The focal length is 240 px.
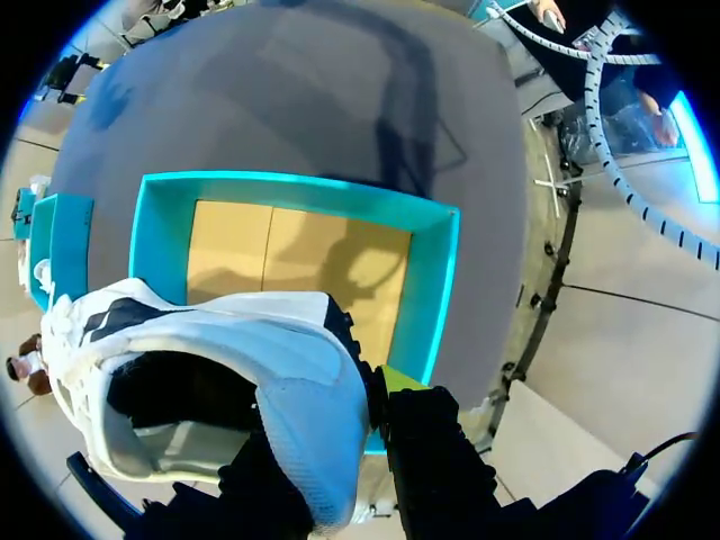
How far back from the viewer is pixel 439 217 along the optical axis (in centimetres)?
23.6

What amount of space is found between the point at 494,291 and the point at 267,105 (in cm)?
52.4

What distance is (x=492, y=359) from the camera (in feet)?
1.28

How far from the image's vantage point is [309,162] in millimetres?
334

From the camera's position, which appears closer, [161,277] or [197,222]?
[161,277]

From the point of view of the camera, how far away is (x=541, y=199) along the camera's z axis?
119.7 centimetres

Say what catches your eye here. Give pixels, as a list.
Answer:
- heel wall (303, 393)

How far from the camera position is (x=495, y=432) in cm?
128.4

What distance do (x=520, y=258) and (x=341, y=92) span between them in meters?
0.45

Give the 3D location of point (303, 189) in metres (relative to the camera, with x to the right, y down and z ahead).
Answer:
(-0.056, -0.087, 0.226)

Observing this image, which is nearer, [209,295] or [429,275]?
[429,275]

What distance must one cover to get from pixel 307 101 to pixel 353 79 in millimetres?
98

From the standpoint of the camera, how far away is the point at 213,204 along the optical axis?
32.0cm

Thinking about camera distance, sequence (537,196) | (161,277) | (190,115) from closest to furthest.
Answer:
(161,277)
(190,115)
(537,196)

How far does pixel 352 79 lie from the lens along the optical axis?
1.062ft

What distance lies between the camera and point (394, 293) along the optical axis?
35.6 centimetres

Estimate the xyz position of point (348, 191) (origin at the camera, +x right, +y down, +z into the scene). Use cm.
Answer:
(-1.0, -7.9, 21.4)

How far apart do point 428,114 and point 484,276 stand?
1.003 ft
